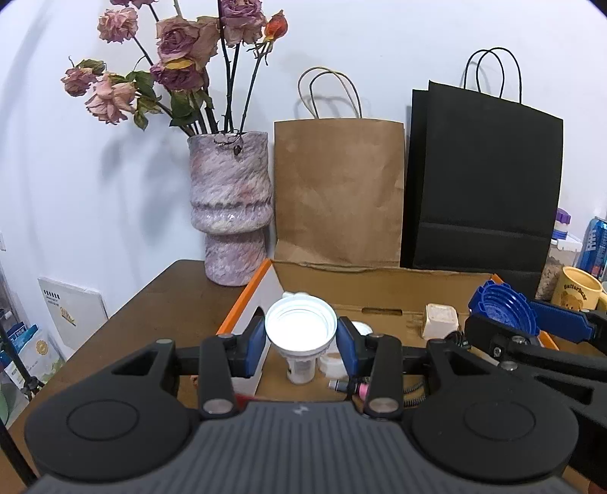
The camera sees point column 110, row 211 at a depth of 0.578 metres.
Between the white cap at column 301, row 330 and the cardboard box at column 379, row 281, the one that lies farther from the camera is the cardboard box.
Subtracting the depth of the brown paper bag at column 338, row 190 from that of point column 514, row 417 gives -0.377 metres.
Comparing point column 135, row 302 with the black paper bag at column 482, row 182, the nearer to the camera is the black paper bag at column 482, row 182.
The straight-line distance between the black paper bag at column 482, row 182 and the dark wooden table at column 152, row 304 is 0.529 metres.
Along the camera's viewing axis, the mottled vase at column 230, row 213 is 0.397 metres out.
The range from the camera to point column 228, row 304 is 0.411 metres.
